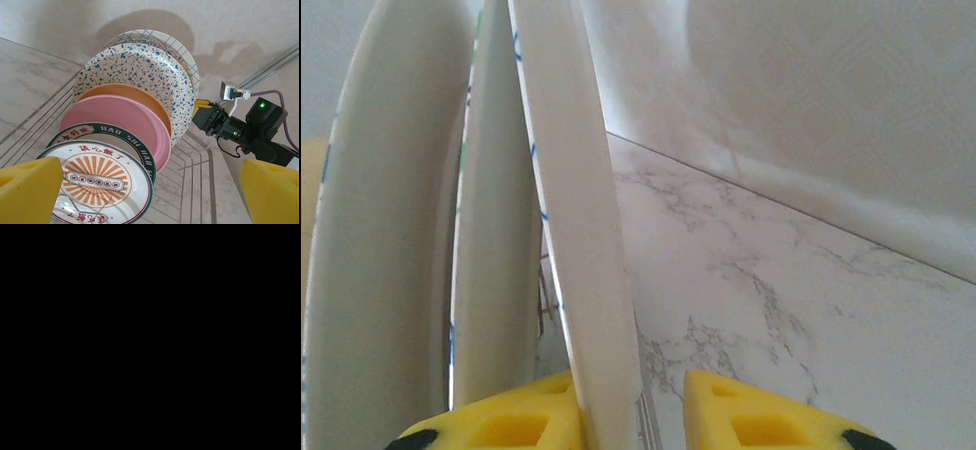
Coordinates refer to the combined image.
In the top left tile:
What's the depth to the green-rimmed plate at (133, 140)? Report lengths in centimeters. 28 centimetres
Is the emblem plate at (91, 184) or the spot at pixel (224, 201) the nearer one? The emblem plate at (91, 184)
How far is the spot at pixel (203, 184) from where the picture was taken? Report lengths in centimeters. 59 centimetres
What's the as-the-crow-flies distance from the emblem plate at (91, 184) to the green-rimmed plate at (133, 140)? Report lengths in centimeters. 10 centimetres
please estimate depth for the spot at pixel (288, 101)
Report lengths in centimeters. 67 centimetres
